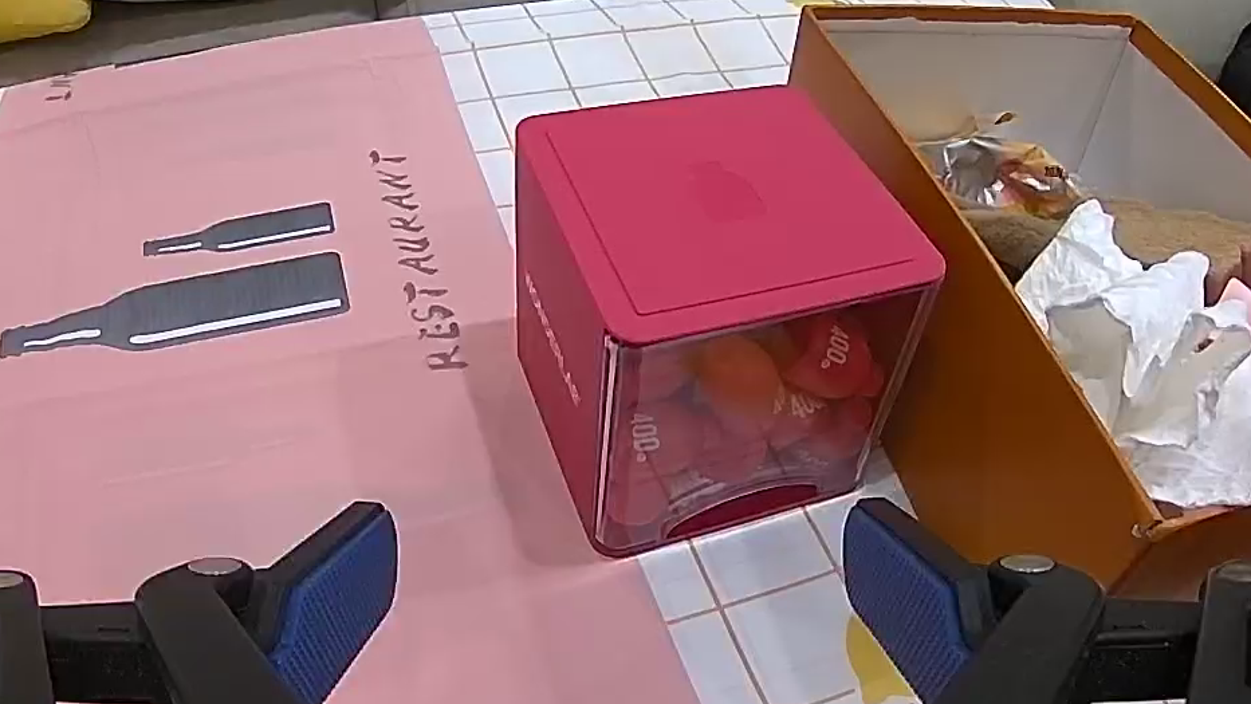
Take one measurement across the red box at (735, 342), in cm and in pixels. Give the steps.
Real span ~ 16.0 cm
Edge pixels: (702, 94), (759, 514)
Apparent span = sqrt((759 - 702)**2 + (514 - 94)**2) = 424 px
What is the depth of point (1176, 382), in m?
0.261
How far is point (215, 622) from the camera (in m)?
0.085
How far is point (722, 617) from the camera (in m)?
0.346
